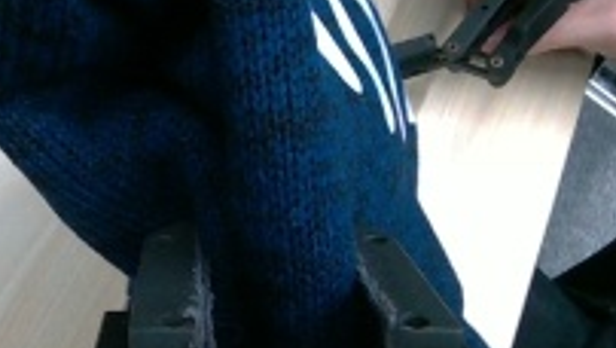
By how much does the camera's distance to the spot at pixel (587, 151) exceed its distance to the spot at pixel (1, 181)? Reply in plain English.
Taking the spot at pixel (1, 181) as the reference, the spot at pixel (587, 151) is farther away by 1267 millimeters.
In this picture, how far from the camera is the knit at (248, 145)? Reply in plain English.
Measured from the camera, the knit at (248, 145) is 88 millimeters away.
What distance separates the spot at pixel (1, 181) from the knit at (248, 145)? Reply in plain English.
The spot at pixel (1, 181) and the knit at (248, 145) are 216 millimeters apart.
